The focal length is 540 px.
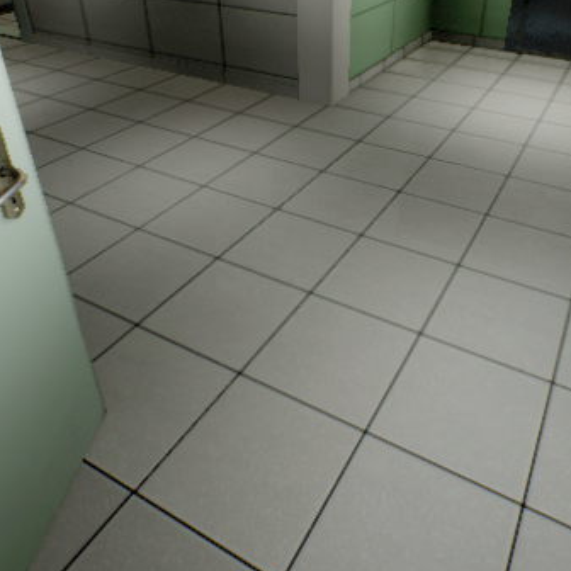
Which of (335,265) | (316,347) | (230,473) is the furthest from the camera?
(335,265)

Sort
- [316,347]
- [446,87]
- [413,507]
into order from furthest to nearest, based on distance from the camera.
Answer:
[446,87], [316,347], [413,507]

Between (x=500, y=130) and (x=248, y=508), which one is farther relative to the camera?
(x=500, y=130)

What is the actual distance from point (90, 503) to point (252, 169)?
6.75ft

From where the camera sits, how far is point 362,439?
1.82m

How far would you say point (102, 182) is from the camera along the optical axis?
3197 mm

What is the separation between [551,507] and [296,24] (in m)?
3.46

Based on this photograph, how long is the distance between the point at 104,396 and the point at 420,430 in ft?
3.52

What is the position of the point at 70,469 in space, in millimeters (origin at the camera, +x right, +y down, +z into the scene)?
(-601, 503, 1732)

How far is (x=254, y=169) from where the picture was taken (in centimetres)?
327

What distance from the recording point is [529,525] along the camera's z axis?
5.20 ft

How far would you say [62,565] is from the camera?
1610 millimetres

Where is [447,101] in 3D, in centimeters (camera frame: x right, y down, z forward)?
(131, -149, 409)

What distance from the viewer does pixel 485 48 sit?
5.24 m

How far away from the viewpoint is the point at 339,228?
274 cm

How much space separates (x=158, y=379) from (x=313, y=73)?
2.79 meters

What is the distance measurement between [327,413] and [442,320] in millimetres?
645

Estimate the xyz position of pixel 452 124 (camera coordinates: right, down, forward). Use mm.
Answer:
(1218, -1172, 3716)

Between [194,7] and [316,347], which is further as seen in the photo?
[194,7]

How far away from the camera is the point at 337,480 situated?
68.0 inches

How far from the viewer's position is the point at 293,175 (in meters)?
3.19

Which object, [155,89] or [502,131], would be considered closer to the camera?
[502,131]

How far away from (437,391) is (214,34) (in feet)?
11.6
